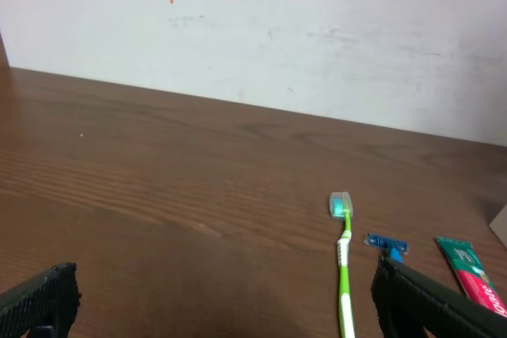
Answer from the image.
Please say if the toothpaste tube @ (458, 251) is on the left or right of the tool.
Right
Operator question: is the toothbrush to the gripper's left in this view?
No
Given the gripper's current pointing direction, how far ahead of the fingertips is the toothbrush?
228 mm
How far is it, along the gripper's heading, from the fingertips to the toothpaste tube?
175 mm
